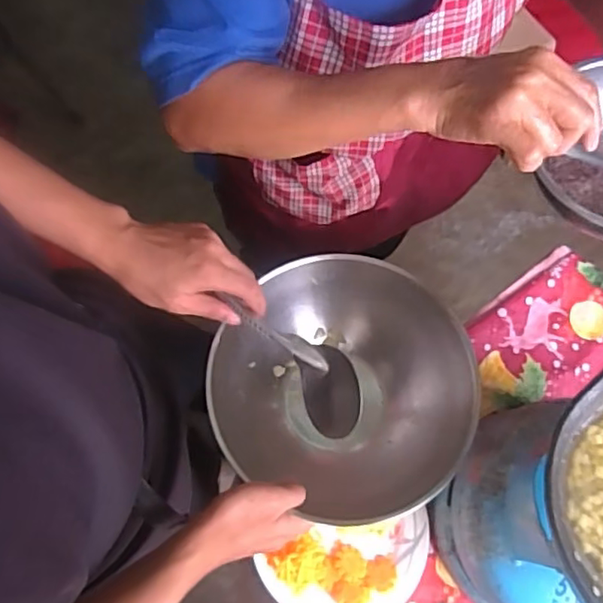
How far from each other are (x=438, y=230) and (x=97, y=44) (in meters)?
1.097

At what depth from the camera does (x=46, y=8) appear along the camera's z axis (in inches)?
64.48

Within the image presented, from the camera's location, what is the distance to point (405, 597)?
0.694 m

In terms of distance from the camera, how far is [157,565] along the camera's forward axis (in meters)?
0.440

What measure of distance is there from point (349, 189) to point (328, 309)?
8.34 inches

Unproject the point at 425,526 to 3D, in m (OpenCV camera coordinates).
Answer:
(0.151, 0.273, 0.723)

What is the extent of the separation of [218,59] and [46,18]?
1475mm

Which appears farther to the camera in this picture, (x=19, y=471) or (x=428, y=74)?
(x=428, y=74)

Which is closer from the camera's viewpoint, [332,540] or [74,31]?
[332,540]

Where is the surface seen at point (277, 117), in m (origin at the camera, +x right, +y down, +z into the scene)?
(-0.018, -0.143, 0.464)

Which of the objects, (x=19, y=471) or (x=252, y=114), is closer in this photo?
(x=19, y=471)

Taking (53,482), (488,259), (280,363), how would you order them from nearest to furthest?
1. (53,482)
2. (280,363)
3. (488,259)

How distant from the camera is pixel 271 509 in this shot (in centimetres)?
47.2

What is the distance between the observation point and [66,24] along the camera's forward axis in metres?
1.663

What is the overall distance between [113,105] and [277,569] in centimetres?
148.9

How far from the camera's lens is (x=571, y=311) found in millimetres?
828

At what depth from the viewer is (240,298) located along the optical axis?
0.514 meters

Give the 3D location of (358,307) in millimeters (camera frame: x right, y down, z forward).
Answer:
(56, 6, 590)

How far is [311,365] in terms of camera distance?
51.9cm

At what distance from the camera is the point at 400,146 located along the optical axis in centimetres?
74.9

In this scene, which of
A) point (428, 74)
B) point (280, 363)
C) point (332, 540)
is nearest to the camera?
point (428, 74)

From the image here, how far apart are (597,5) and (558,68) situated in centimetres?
28.9

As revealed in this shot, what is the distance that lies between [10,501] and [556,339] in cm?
72.6
